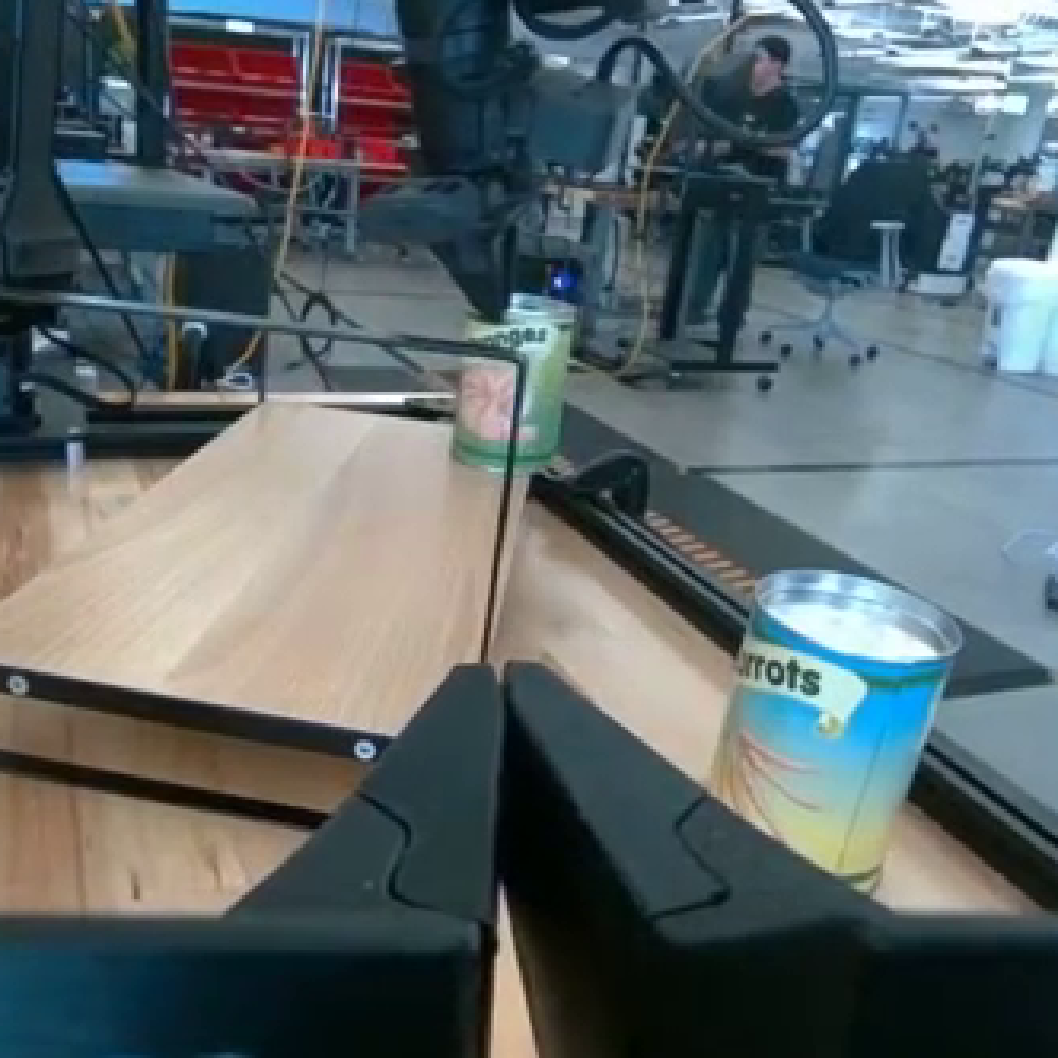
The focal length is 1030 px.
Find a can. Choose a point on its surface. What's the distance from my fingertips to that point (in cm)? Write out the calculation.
Where the fingertips would meet: at (502, 709), depth: about 10.9 cm
Can: at (849, 651), depth: about 32.9 cm
Ahead = object depth - fingertip depth = 32.9 - 10.9 = 22.0 cm
Right of the fingertips: about 13.3 cm
Down from the fingertips: about 1.9 cm
Distance = sqrt(ahead^2 + right^2 + down^2) = sqrt(22.0^2 + 13.3^2 + 1.9^2) = 25.8 cm
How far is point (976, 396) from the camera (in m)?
4.531
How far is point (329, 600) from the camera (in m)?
0.447
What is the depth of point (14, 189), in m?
0.631
